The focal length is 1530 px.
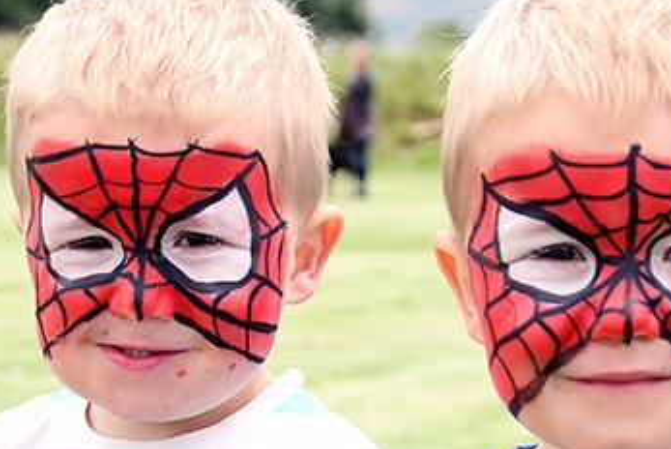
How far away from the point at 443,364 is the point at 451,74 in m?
6.00

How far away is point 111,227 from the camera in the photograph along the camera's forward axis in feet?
7.17

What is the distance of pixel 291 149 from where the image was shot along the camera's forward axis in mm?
2287

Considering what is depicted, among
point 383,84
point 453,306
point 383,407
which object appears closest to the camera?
point 383,407

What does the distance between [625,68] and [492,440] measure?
176 inches

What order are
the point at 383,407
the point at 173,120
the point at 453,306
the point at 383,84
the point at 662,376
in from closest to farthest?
1. the point at 662,376
2. the point at 173,120
3. the point at 383,407
4. the point at 453,306
5. the point at 383,84

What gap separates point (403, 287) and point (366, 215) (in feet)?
19.9

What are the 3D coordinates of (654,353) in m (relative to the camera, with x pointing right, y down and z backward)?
(0.35, 0.14, -1.64)

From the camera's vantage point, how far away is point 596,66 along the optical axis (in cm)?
168

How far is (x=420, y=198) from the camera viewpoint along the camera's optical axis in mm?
19368

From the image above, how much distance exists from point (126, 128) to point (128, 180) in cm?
8

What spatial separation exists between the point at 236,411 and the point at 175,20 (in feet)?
1.97

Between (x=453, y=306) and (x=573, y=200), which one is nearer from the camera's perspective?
(x=573, y=200)

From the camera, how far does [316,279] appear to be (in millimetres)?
2414

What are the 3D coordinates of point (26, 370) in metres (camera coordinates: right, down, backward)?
(-1.49, 0.71, -7.46)

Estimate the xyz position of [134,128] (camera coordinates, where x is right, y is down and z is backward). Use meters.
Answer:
(-0.28, -0.13, -2.19)

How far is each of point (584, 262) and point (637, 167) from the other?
12 cm

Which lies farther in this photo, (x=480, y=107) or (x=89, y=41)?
(x=89, y=41)

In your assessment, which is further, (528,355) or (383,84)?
(383,84)

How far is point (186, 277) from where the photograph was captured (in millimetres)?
2184

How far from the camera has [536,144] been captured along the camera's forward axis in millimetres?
1696

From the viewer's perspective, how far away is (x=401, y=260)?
40.0ft

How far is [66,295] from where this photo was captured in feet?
7.24
